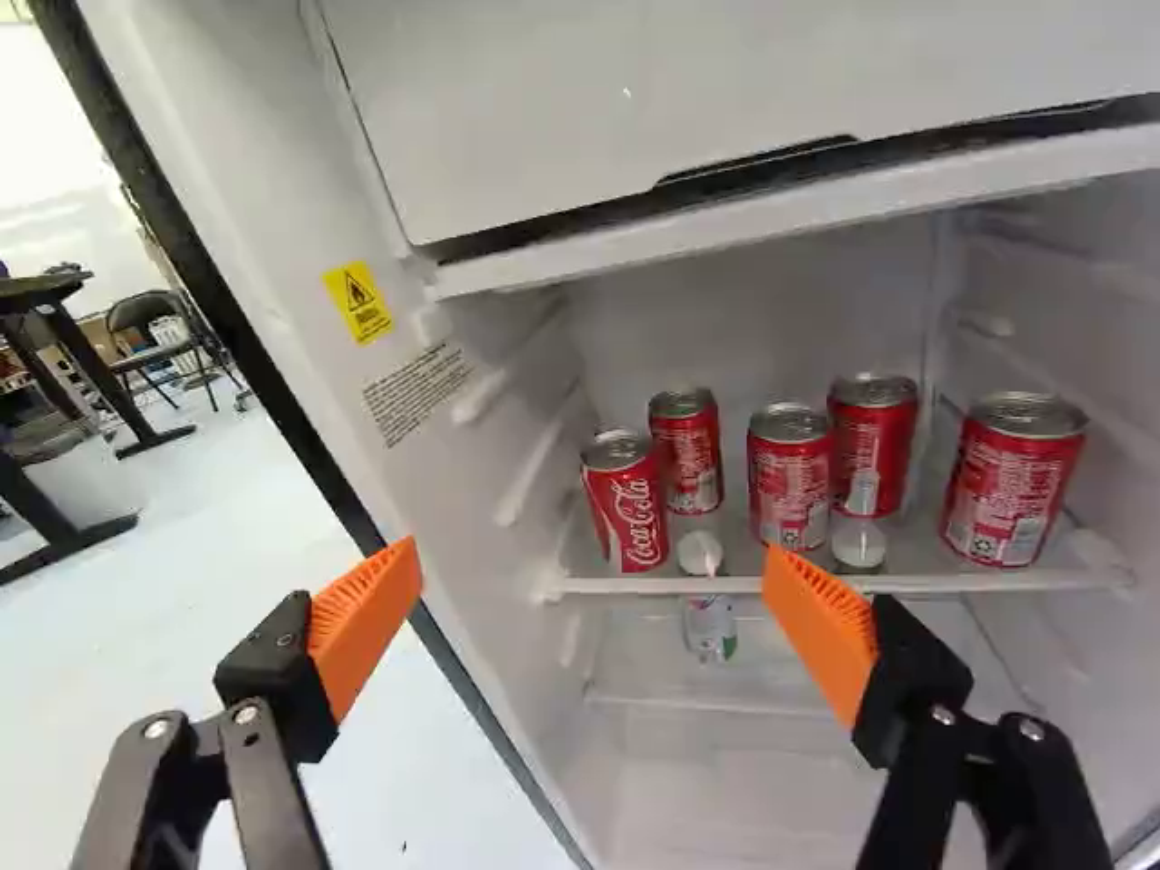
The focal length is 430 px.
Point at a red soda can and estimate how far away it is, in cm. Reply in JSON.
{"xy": [682, 415], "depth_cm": 34.0}
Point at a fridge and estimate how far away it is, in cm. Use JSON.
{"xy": [484, 225], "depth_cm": 20.6}
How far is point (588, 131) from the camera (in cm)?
18.0
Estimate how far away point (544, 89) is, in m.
0.173
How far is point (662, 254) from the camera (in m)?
0.211
